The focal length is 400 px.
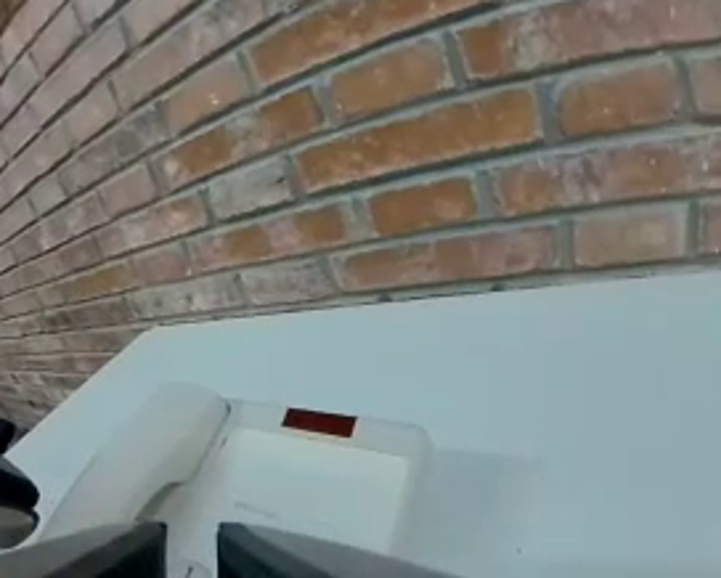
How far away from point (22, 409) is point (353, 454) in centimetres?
151.1

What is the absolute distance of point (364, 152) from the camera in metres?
0.397

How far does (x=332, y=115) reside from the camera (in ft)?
1.270

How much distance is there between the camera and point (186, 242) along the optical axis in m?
0.500

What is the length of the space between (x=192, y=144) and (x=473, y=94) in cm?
30.0

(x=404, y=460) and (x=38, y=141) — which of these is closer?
(x=404, y=460)

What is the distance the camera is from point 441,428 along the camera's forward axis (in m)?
0.289

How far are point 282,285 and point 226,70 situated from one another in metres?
0.255

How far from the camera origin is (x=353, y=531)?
153 millimetres

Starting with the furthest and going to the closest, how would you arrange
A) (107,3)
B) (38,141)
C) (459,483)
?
(38,141), (107,3), (459,483)

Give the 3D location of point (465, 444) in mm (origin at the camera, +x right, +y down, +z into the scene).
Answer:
(75, 101, 272)

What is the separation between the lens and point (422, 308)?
43.7cm

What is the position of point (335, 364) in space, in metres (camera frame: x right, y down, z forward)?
(-0.022, 0.072, 0.387)

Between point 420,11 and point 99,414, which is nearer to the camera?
point 420,11

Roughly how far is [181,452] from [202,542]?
4.7cm

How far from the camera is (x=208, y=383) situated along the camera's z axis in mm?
407

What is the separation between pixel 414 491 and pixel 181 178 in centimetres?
44.0

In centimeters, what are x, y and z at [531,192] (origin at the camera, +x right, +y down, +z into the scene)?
(15.6, -8.6, 37.9)

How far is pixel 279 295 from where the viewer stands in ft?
1.647

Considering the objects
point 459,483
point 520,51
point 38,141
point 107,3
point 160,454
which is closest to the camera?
point 160,454

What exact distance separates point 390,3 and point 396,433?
0.341 metres

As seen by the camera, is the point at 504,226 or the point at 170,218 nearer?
the point at 504,226

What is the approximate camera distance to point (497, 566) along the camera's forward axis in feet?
0.623
